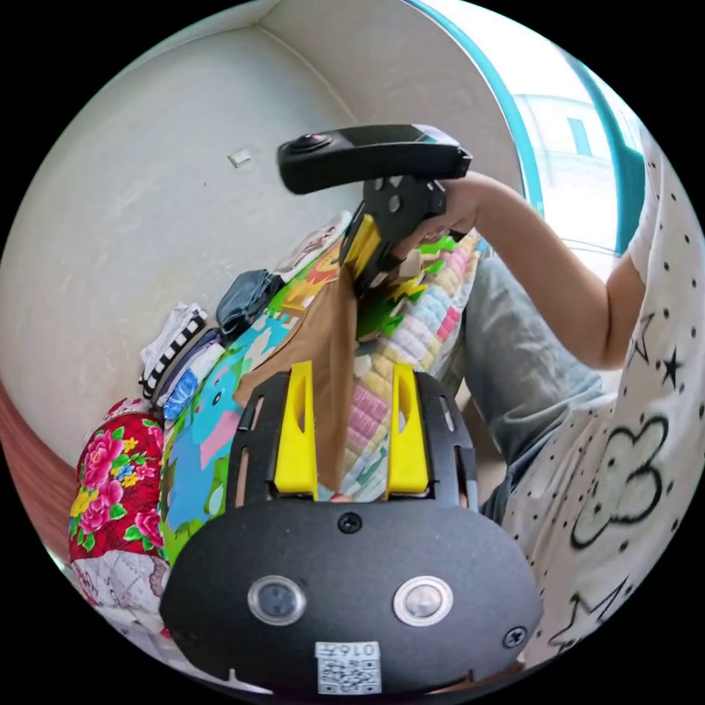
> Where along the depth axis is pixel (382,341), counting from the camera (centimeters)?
I'd estimate 36.4 centimeters.
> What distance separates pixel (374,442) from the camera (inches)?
Its depth is about 13.6 inches.
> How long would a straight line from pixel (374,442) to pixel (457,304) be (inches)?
Estimated: 13.5 inches.
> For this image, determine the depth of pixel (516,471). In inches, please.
Its depth is about 9.7 inches.
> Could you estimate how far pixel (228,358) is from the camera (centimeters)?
Looks like 75.8 centimeters.
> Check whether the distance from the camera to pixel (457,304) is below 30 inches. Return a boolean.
true
